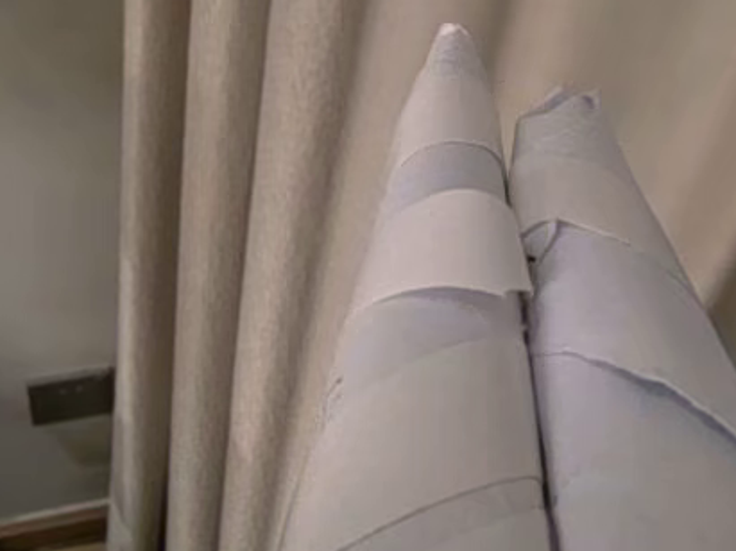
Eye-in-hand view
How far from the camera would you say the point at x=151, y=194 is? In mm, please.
It's about 795 millimetres away.
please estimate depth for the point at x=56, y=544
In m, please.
1.437 metres.
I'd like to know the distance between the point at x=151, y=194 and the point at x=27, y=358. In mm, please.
Around 439 millimetres.
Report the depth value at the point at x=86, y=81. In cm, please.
It's roughly 89.5 centimetres from the lens.
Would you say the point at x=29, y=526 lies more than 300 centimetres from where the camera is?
no
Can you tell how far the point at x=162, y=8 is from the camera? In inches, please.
It's about 26.0 inches away.
